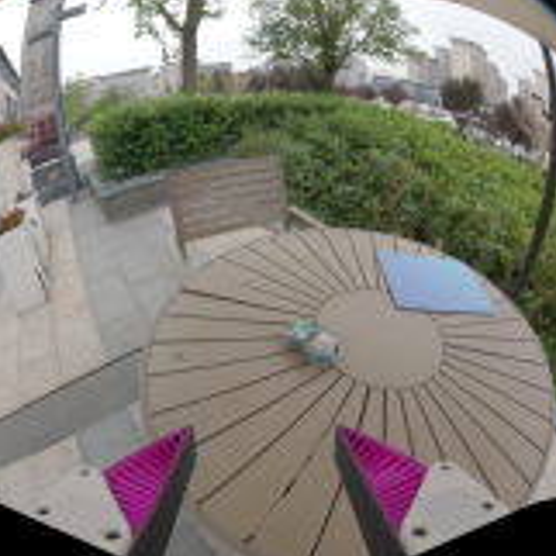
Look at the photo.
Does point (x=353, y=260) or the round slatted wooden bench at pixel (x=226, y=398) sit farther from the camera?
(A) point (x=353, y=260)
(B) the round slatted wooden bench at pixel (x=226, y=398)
(A)
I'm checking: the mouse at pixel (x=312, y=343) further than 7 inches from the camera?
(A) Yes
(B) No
(A)
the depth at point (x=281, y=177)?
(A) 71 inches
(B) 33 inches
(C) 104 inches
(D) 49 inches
(D)
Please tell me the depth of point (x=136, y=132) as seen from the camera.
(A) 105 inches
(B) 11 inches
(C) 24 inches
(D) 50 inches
(A)
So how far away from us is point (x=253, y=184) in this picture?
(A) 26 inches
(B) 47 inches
(B)
